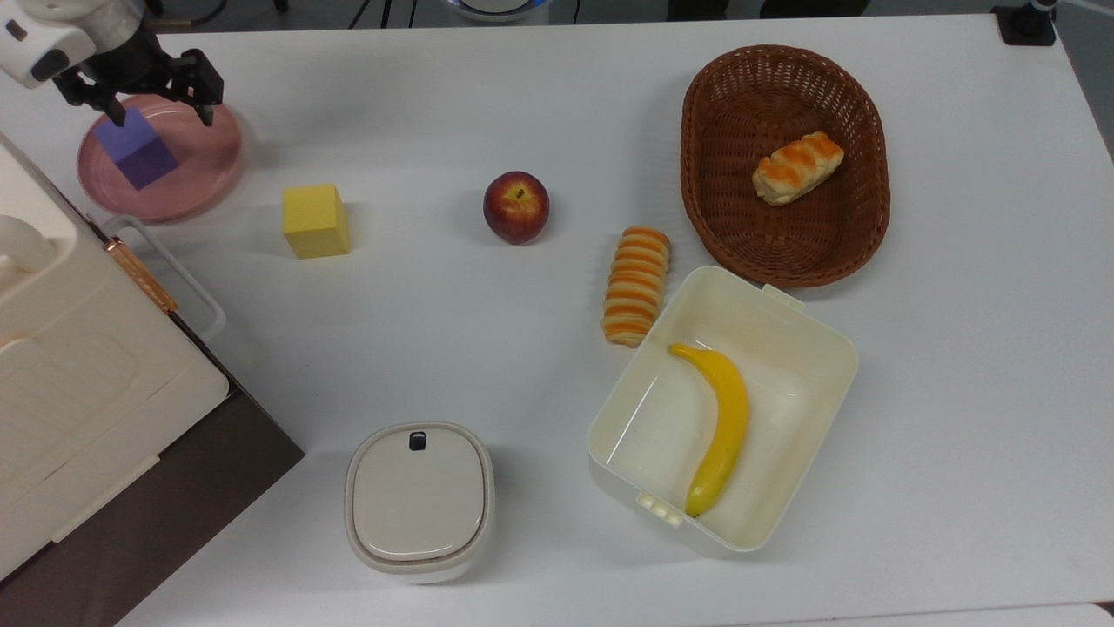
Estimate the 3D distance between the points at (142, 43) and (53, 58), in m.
0.080
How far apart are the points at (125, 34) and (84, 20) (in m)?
0.042
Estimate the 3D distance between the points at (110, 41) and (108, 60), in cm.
3.0
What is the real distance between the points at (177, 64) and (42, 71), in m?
0.129
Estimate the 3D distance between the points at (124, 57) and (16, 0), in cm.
9.4
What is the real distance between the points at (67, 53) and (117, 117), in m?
0.186
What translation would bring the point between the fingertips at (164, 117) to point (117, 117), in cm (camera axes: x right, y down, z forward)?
-4.1, 0.5, -1.7
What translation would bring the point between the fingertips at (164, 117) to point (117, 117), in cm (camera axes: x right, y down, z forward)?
-4.1, 0.5, -2.0
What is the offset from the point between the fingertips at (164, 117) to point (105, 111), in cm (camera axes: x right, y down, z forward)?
-4.3, 0.4, -3.6
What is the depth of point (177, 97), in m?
0.781
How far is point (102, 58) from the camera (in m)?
0.687
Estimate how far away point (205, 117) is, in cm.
83.1
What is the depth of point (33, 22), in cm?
63.3
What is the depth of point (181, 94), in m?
0.784
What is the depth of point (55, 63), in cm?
65.1
